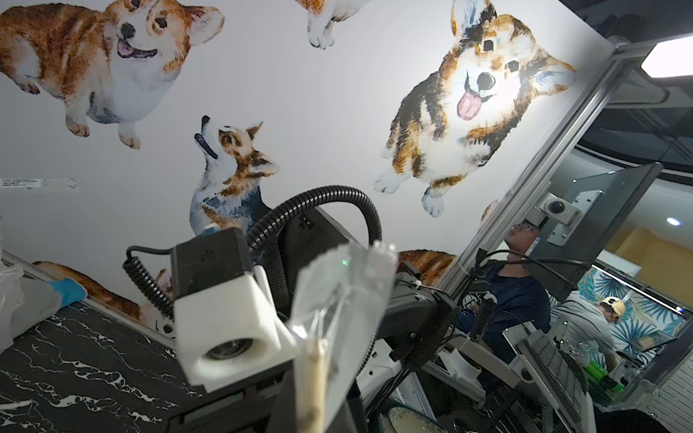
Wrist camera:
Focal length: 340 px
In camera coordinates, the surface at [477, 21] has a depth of 64 cm.
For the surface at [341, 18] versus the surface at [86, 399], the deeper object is the surface at [341, 18].
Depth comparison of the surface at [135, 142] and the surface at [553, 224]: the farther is the surface at [553, 224].
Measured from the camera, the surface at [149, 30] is 57 cm away.
